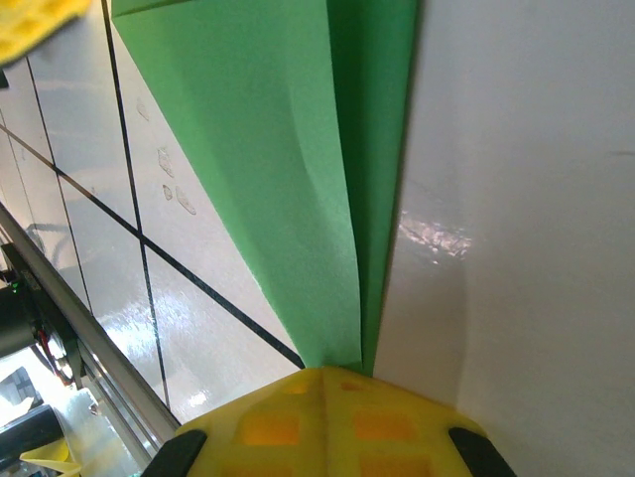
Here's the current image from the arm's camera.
The distance from the camera to the point at x=217, y=203 is 4.0 inches.
The camera is separated from the point at x=582, y=58 by 1.7 inches.
The distance from the camera to the point at x=381, y=215 is 2.6 inches.
Measured from the camera, the point at x=505, y=103 is 1.9 inches away.
The point at x=217, y=203 and the point at x=381, y=215 sit about 2.0 inches from each other.
The point at x=316, y=276 is at a depth of 3.2 inches.
The depth at the point at x=372, y=187 is 2.6 inches.
